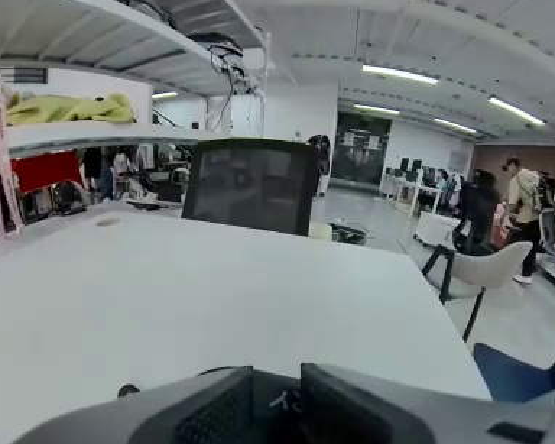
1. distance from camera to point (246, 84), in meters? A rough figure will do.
Estimated at 1.3 metres.
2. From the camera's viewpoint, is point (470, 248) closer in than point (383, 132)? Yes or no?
yes
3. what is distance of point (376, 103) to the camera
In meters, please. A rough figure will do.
Point (376, 103) sits about 4.8 metres away.
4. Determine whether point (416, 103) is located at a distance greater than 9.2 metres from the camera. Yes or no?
no
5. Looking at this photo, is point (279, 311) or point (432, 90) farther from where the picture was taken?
Point (432, 90) is more distant.
